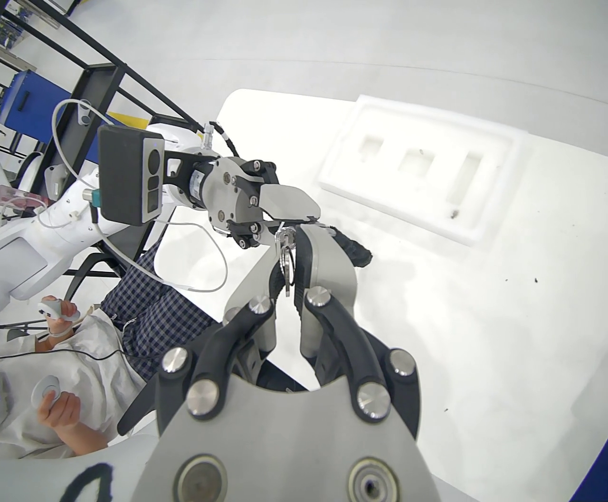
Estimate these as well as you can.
**Check: the spot at pixel 99,333 nearer than 30cm to camera? Answer yes or no.**
no

**Camera distance of the spot at pixel 99,60?**
242.6cm

**Let me know the depth of the spot at pixel 372,342.**
7.9cm

**The spot at pixel 485,258 and the spot at pixel 283,60: which of them is farther from the lens?**
the spot at pixel 283,60

**Could you estimate how far the spot at pixel 337,169 is from the camera?**
46.5cm

**how far between the spot at pixel 283,60 and the spot at pixel 99,333**
170.6cm

